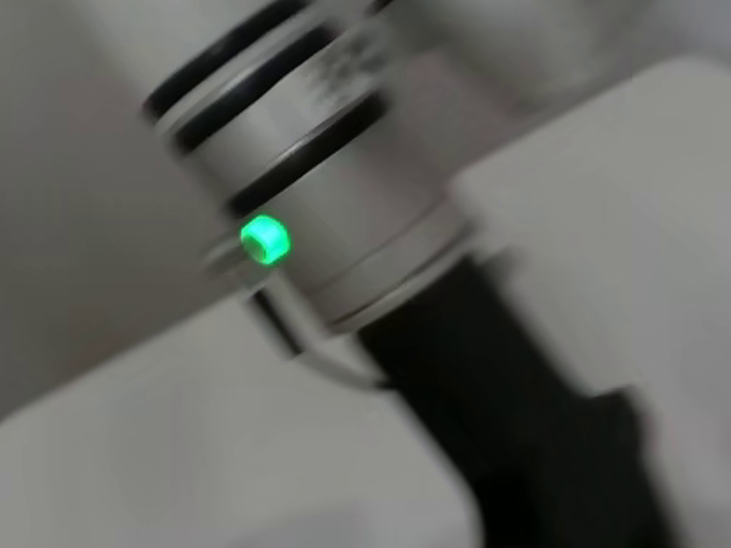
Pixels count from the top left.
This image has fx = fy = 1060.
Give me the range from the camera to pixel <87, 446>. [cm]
67.9 cm
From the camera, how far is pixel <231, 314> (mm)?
731 mm
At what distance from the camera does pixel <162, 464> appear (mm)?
634 mm
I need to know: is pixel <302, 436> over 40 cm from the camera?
Yes
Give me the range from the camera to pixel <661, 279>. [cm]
56.9 cm
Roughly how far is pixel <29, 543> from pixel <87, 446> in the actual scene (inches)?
3.0 in
